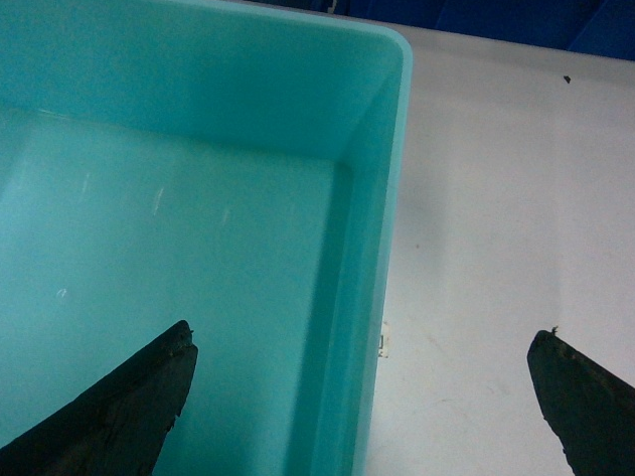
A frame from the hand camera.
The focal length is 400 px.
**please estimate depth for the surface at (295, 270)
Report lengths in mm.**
Its depth is about 232 millimetres.

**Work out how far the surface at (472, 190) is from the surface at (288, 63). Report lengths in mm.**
The distance is about 136 millimetres.

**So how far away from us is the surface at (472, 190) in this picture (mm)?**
Roughly 249 millimetres from the viewpoint.

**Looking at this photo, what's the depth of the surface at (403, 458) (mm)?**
About 197 millimetres.

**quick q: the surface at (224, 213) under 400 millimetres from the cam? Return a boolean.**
true

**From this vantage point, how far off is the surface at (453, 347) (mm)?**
Roughly 217 millimetres.

